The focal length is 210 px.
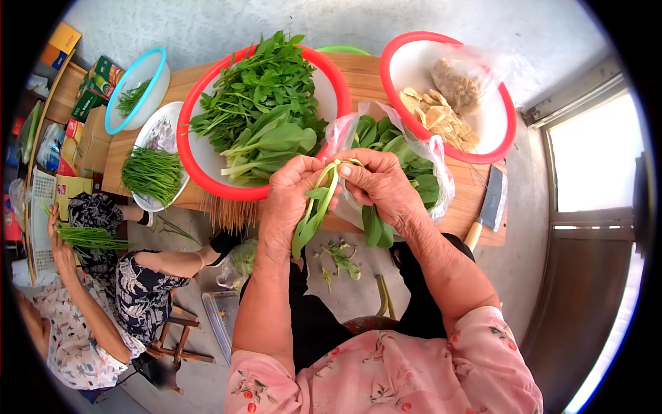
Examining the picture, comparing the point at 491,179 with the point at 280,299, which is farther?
the point at 491,179

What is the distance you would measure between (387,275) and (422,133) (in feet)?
1.769

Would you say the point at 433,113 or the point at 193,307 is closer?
the point at 433,113

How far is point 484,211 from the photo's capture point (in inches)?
16.83

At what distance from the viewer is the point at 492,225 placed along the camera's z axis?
0.425 metres

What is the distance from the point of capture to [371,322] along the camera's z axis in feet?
1.501

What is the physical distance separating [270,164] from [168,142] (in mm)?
452

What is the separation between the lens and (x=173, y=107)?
51.7 centimetres

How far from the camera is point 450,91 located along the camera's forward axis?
1.382 ft

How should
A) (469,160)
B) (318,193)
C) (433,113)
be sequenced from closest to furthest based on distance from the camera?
(318,193)
(469,160)
(433,113)

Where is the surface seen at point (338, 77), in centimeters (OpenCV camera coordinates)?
(2.4, -25.9, 37.2)

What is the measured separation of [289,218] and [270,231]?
0.028 meters

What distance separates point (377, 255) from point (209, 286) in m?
0.715

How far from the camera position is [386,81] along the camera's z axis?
1.172 ft

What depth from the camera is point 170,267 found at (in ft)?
1.294

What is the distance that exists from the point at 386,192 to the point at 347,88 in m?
0.259

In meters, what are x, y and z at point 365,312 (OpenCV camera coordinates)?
(0.144, 0.399, 0.713)

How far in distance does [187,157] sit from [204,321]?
0.804 meters

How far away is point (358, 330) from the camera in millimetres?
446

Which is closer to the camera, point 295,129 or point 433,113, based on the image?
point 295,129

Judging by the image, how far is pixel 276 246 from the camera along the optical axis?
9.87 inches

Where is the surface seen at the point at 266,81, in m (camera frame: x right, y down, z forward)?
(-0.115, -0.237, 0.342)

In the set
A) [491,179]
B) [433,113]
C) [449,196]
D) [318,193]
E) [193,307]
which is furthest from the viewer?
[193,307]
